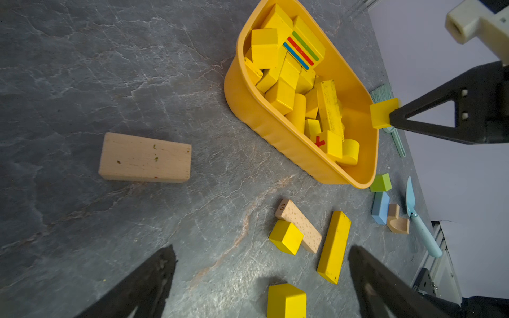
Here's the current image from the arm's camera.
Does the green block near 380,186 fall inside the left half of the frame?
No.
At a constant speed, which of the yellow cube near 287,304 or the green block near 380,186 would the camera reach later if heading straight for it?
The green block.
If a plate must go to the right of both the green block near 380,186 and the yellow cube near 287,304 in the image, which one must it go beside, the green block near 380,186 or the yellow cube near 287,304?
The green block.
